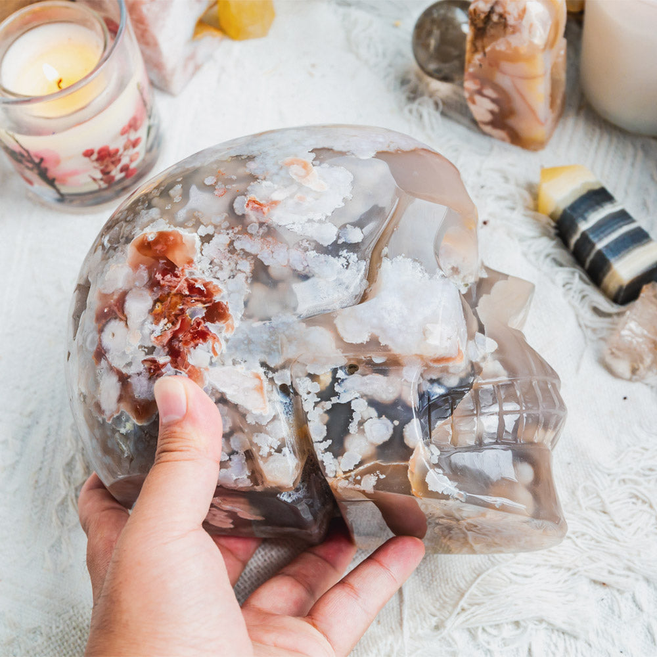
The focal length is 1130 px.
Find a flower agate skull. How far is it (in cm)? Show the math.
Location: (321, 343)
Edge pixels: (104, 228), (550, 465)
Size in the image = √((550 − 104)² + (465 − 228)²) = 505 px
Physical size ≈ 18.0 cm
Depth = focal length × physical size ÷ size in the image = 1130 × 18.0 ÷ 505 = 40.3 cm
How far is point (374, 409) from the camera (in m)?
0.392
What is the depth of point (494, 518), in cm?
41.3
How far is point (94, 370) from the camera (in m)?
0.406
